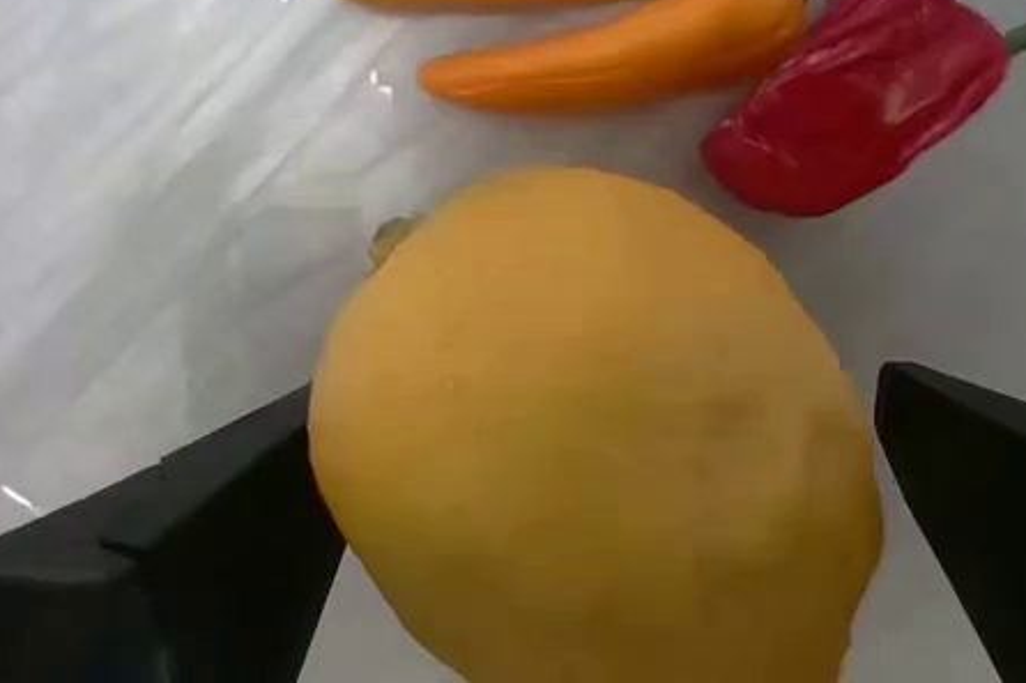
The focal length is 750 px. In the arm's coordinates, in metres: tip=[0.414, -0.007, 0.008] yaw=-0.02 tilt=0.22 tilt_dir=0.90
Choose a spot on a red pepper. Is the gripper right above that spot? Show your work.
Red pepper: at (856, 86)
Where the gripper would land: (620, 406)
Offset right in the image ≈ 0.025 m
Offset up in the image ≈ 0.046 m
Image right, in the arm's axes = (cos(yaw), sin(yaw)) = (cos(-0.02), sin(-0.02)) = (1.000, -0.020)
Image up, in the arm's axes = (-sin(yaw), cos(yaw)) = (0.020, 1.000)
Move = offset right × image right + offset up × image up = 0.025 × (1.000, -0.020) + 0.046 × (0.020, 1.000) = (0.026, 0.045) m
Target = tip + move = (0.414, -0.007) + (0.026, 0.045) = (0.440, 0.038) m
Length of the move = √(0.026² + 0.045²) = 0.052 m
Lined up (within 0.02 m)? 0.052 ≥ 0.02, so no
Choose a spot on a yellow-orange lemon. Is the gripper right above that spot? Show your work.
Yellow-orange lemon: at (590, 428)
Where the gripper would land: (620, 406)
Offset right in the image ≈ -0.011 m
Offset up in the image ≈ 0.013 m, after correcting for the viewing angle (in raw pixels, the point is below the landing spot)
Image right, in the arm's axes = (cos(yaw), sin(yaw)) = (cos(-0.02), sin(-0.02)) = (1.000, -0.020)
Image up, in the arm's axes = (-sin(yaw), cos(yaw)) = (0.020, 1.000)
Move = offset right × image right + offset up × image up = -0.011 × (1.000, -0.020) + 0.013 × (0.020, 1.000) = (-0.011, 0.013) m
Target = tip + move = (0.414, -0.007) + (-0.011, 0.013) = (0.403, 0.006) m
Length of the move = √((-0.011)² + 0.013²) = 0.017 m
Lined up (within 0.02 m)? 0.017 < 0.02, so yes
